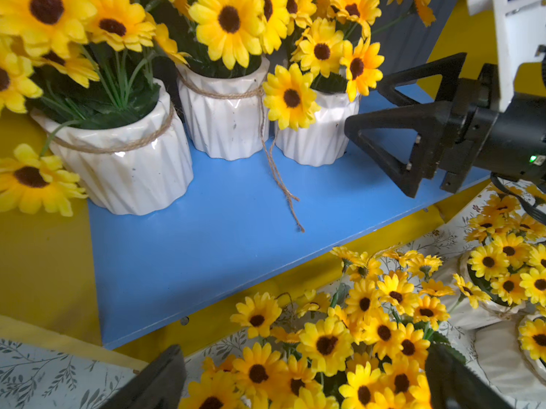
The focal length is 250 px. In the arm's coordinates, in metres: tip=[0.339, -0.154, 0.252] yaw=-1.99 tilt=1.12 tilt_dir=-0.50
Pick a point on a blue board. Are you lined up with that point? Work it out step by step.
Blue board: pixel (175, 258)
Spot straight below the gripper: (281, 382)
Error right in the picture ≈ -0.092 m
Error up in the picture ≈ 0.081 m
Picture right, in the arm's axes = (cos(yaw), sin(yaw)) = (cos(-1.99), sin(-1.99)) = (-0.407, -0.913)
Picture up, in the arm's axes = (-sin(yaw), cos(yaw)) = (0.913, -0.407)
Move = error right × picture right + error up × picture up = -0.092 × (-0.407, -0.913) + 0.081 × (0.913, -0.407) = (0.111, 0.051) m
Goal = tip + move = (0.339, -0.154) + (0.111, 0.051) = (0.450, -0.103) m
Length of the move = √(0.111² + 0.051²) = 0.122 m
Lined up (within 0.02 m)? 0.122 ≥ 0.02, so no
